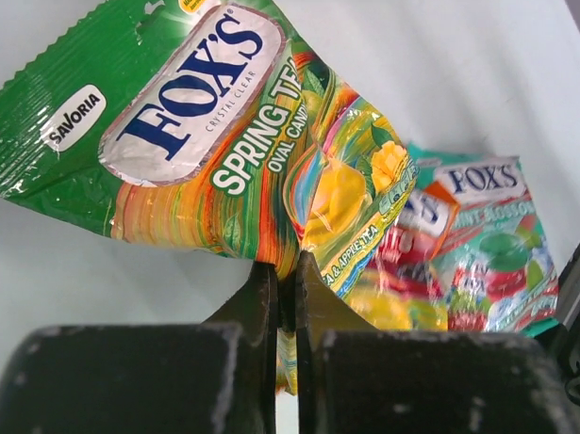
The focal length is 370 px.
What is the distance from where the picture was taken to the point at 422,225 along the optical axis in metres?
0.222

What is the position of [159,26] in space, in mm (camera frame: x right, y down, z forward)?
(-44, -64, 123)

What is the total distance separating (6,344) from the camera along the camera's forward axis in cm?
16.2

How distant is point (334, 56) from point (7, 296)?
24.6 centimetres

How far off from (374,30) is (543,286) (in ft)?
0.798

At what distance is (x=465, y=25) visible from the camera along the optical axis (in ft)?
1.145

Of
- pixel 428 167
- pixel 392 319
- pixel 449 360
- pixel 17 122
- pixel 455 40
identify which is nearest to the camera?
pixel 449 360

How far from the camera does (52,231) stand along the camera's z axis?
0.176 metres

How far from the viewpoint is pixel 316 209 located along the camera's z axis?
0.478ft

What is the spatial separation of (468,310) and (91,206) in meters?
0.247

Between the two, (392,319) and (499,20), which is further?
(499,20)

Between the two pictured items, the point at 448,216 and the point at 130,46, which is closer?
the point at 130,46

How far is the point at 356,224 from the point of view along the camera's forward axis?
0.164 metres

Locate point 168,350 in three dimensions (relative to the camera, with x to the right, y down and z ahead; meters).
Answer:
(-0.011, 0.012, 0.033)

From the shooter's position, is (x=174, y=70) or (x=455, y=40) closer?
(x=174, y=70)

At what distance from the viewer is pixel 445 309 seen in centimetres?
23.3

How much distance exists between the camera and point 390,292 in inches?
8.45

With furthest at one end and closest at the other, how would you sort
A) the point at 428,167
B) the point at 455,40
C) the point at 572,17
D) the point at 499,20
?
the point at 572,17
the point at 499,20
the point at 455,40
the point at 428,167

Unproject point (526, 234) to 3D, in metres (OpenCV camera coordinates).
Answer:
(0.188, 0.014, 0.288)

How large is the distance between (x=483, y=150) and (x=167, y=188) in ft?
1.035

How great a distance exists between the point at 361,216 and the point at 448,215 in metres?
0.103

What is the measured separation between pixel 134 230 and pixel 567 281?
16.80 inches

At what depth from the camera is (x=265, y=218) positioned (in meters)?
0.117
